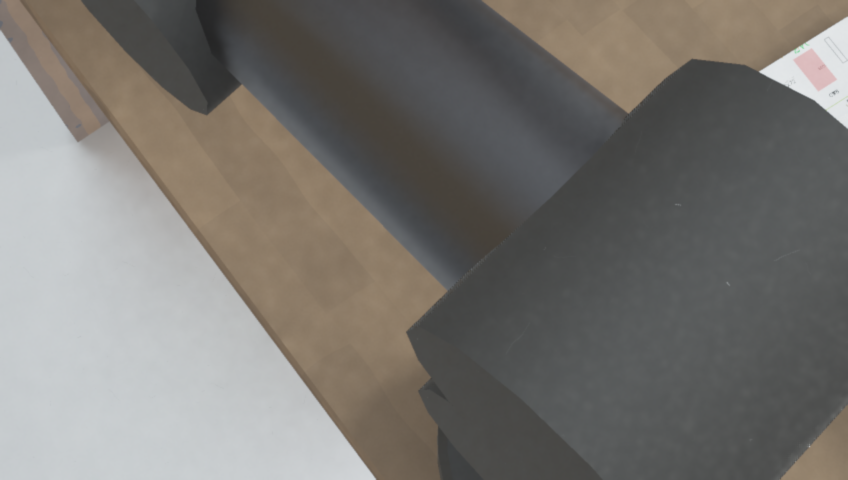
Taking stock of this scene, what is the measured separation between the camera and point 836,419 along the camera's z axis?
23.60 inches

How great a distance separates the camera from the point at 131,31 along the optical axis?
514 mm

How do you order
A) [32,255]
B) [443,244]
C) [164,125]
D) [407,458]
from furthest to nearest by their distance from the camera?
[32,255] → [164,125] → [407,458] → [443,244]

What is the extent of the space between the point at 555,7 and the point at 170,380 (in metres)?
0.72

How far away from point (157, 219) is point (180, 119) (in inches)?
26.97

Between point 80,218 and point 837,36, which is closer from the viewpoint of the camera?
point 837,36

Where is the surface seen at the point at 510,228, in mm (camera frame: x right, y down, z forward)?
(24, -3, 365)

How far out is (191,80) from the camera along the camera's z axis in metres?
0.49

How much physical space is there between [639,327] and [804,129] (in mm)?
69

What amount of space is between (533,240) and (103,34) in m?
0.38

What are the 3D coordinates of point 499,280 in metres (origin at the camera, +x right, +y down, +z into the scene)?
(0.020, 0.011, 0.343)

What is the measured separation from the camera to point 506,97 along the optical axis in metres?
0.38

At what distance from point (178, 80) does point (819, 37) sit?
0.31 metres

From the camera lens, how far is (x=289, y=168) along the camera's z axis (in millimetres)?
635

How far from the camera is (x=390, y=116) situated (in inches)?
15.73

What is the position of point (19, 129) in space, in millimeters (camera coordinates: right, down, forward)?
(-416, -114, 1339)

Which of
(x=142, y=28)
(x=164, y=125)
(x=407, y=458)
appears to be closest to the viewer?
(x=142, y=28)

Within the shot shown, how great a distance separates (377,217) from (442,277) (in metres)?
0.04

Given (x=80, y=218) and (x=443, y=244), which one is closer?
(x=443, y=244)

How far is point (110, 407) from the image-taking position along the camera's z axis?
4.114 ft

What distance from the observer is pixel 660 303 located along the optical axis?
32.3cm

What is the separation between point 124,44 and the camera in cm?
54.9
